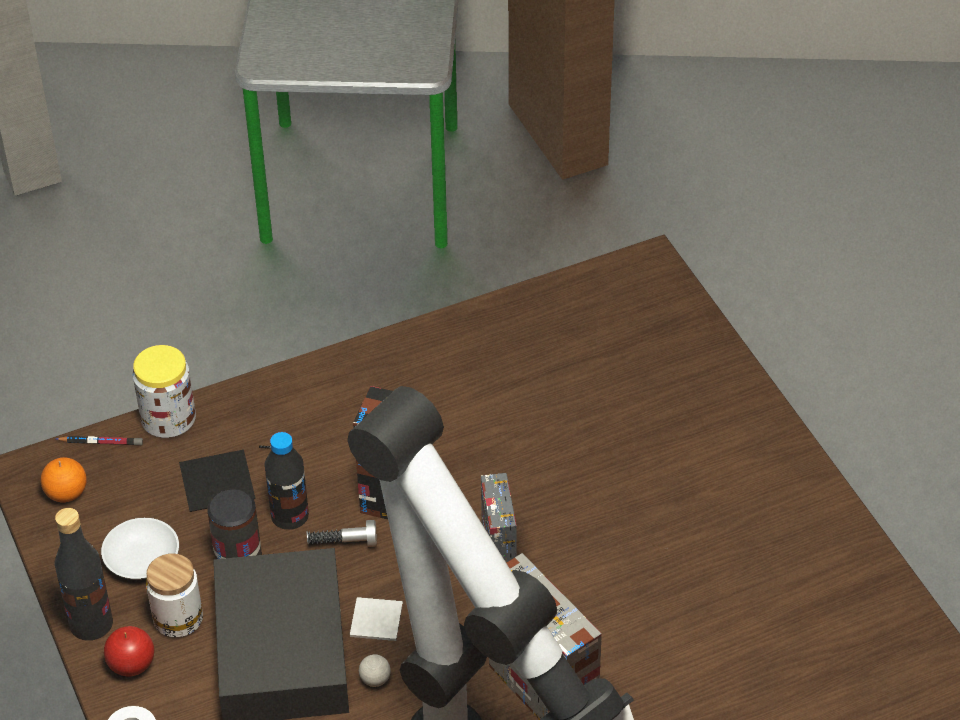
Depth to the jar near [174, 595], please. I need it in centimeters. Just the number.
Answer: 306
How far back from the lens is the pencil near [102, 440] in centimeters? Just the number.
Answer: 336
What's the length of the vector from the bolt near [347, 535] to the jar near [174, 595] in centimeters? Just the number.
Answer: 28
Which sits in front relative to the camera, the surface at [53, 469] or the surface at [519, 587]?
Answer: surface at [519, 587]
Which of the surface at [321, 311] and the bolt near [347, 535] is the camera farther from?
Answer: surface at [321, 311]
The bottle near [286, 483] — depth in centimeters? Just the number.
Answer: 318
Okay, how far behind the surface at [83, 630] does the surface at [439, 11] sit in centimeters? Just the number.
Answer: 164
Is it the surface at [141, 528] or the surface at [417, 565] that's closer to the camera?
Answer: surface at [417, 565]
